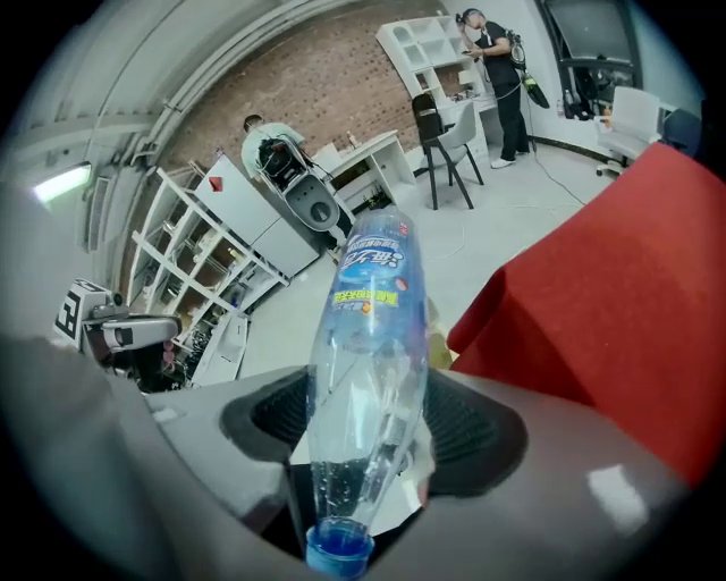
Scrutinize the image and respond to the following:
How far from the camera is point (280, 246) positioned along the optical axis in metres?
1.84

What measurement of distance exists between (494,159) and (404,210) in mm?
1343

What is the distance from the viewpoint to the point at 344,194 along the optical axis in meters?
2.05

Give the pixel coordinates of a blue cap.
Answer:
[339, 549]

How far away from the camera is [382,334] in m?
0.07

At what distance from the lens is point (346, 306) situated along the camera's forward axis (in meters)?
0.09

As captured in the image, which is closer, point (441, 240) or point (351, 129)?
point (441, 240)

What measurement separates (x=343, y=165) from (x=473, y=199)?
1.26m

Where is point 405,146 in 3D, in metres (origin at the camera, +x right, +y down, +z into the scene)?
(0.523, -1.865, 1.878)

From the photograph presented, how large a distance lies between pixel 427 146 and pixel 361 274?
4.682ft

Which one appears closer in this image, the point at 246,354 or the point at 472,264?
the point at 472,264

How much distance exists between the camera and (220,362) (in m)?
1.47

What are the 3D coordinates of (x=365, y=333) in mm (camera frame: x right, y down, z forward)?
(0, 21, 75)

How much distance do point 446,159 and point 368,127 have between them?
4.378 ft

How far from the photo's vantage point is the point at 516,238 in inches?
34.91

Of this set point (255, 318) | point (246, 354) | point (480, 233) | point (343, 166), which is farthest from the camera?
point (255, 318)

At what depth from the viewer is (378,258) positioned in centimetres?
9.9

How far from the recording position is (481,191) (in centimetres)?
129.6
